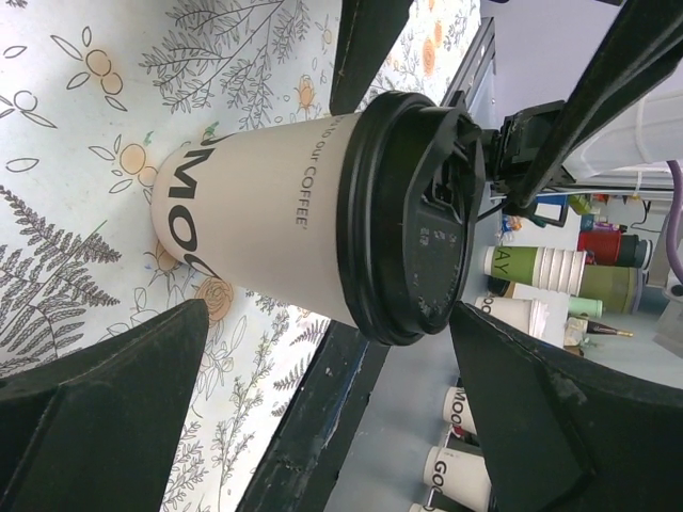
Give the 3D distance separating the spot at pixel x=45, y=73 and the spot at pixel x=630, y=300. Tell me briefly.
=> They're about 2996 millimeters apart.
The spot at pixel x=45, y=73 vs the spot at pixel x=630, y=300: is the first one farther from the camera?
=> No.
Could you estimate how far the spot at pixel x=210, y=356 is from the camera? Tell me briefly.
=> That's 226 millimeters.
I'd like to know the distance between the spot at pixel x=210, y=356 and the spot at pixel x=365, y=307. Tell me briefly.
=> Best guess: 132 millimeters.
Of the spot at pixel x=298, y=465 and the spot at pixel x=518, y=81, which lies nearer to the camera? Tell me briefly.
=> The spot at pixel x=298, y=465 is nearer the lens.
Need depth of the spot at pixel x=424, y=486 from the camera. Tell me briefly.
=> Close to 673 millimeters.
Compute the depth of the spot at pixel x=365, y=307 in camera coordinates. Tell me briefly.
=> Maybe 125 millimeters.
